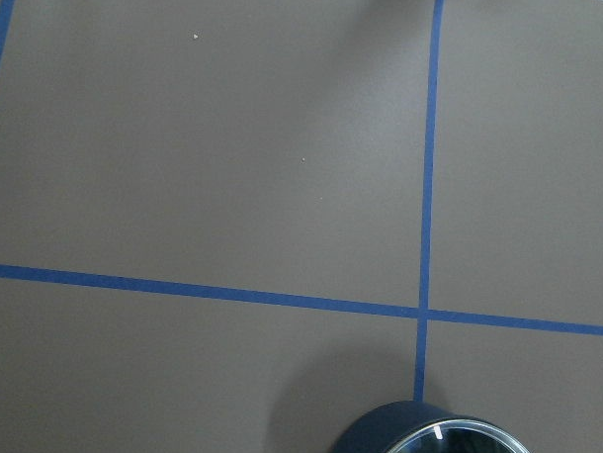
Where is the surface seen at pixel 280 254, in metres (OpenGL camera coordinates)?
(-0.019, -0.025, -0.434)

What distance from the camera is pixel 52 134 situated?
1.349ft

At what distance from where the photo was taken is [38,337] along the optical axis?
0.388 m

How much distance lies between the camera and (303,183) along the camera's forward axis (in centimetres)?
44.8

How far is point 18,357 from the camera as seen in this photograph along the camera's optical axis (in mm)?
383

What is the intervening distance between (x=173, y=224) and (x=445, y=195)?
25.9 centimetres

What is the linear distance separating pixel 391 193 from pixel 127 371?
0.911 feet

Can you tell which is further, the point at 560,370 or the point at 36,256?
the point at 560,370

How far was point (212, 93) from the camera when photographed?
443mm

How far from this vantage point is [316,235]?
44.3cm

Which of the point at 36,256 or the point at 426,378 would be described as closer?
the point at 36,256

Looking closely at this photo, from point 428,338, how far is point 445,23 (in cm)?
33.1

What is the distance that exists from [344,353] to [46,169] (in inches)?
11.46

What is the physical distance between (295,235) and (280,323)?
7.9cm

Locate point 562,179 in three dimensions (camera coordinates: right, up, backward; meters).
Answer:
(0.287, 0.052, -0.507)

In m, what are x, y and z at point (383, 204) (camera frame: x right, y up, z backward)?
(0.078, 0.021, -0.460)

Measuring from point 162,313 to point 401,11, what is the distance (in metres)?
0.378

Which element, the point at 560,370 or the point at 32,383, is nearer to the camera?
the point at 32,383

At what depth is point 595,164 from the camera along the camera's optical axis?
1.702 feet

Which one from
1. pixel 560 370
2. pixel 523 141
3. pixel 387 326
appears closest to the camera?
pixel 387 326

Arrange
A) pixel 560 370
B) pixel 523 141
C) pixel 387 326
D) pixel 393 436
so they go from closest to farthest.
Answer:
pixel 393 436 < pixel 387 326 < pixel 560 370 < pixel 523 141

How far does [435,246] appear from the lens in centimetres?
46.5

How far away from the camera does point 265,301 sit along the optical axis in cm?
42.6
